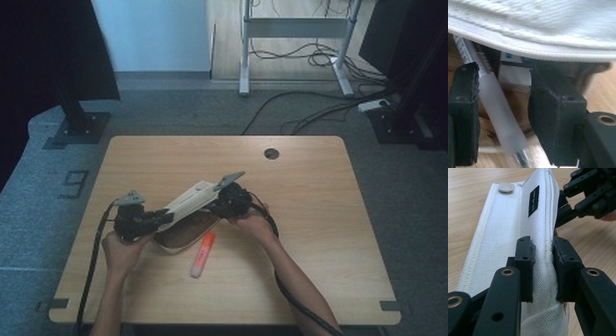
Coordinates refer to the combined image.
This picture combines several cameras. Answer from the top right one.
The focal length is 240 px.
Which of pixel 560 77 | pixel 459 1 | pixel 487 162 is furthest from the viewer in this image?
pixel 487 162

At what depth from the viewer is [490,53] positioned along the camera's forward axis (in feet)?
0.346

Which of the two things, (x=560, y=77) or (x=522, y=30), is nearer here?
(x=522, y=30)

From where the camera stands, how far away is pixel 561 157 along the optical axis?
0.083 meters

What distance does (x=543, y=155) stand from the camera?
129 mm

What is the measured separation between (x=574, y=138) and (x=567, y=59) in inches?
1.07

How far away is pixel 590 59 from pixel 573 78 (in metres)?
0.052

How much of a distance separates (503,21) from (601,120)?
41 mm

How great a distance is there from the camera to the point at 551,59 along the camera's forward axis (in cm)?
6.9

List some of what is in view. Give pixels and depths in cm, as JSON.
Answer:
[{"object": "translucent pen", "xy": [497, 105], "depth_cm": 9.6}]

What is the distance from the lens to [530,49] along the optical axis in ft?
0.221

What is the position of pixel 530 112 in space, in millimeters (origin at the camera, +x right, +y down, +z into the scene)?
(-1, 12, 101)

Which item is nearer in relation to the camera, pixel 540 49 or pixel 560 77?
pixel 540 49

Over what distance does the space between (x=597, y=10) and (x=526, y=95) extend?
0.068 meters

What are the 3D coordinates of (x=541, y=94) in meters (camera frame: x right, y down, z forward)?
(0.003, 0.004, 0.089)

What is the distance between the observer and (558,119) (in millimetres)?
78

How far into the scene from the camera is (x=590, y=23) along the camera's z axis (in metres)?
0.066

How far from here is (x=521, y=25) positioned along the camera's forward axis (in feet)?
0.217
